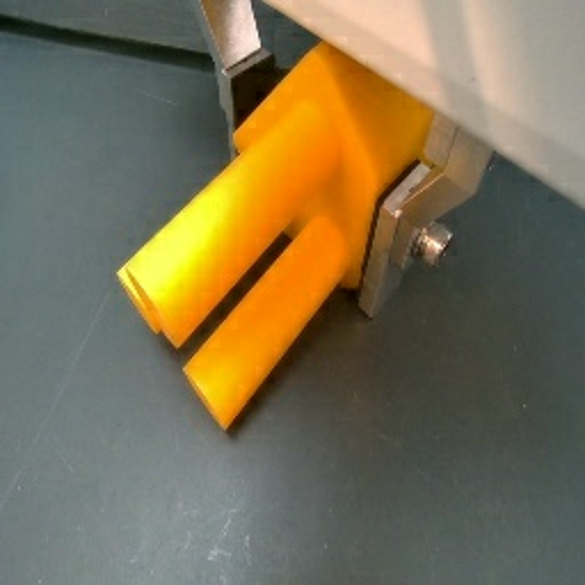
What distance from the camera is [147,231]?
15.2cm

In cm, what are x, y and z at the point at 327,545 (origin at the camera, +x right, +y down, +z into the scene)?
(1.2, 5.2, 9.9)

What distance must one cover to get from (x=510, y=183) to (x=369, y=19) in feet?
0.44

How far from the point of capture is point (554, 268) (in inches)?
5.70

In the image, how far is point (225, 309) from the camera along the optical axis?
0.13 m

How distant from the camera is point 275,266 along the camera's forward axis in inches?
4.58

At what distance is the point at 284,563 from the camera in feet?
0.32

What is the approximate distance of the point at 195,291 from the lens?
89mm

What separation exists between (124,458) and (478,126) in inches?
4.46

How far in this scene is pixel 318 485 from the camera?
0.347ft

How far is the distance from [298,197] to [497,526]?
3.55 inches

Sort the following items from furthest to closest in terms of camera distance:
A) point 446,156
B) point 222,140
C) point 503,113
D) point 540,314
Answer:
point 222,140
point 540,314
point 446,156
point 503,113

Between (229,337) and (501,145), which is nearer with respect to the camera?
(501,145)

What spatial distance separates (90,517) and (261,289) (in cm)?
7.0

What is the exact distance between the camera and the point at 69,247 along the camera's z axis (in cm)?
14.8

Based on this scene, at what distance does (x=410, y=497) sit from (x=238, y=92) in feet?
0.41

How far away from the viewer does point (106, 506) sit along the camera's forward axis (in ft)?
0.34

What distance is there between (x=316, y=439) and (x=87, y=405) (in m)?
0.07

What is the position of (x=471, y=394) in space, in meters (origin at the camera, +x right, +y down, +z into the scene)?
(0.063, 0.025, 0.119)

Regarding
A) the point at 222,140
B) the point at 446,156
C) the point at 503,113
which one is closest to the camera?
the point at 503,113

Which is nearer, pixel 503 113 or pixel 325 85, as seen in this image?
pixel 503 113

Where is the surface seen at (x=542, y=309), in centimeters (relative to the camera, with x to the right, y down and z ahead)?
(9.8, 0.4, 13.5)
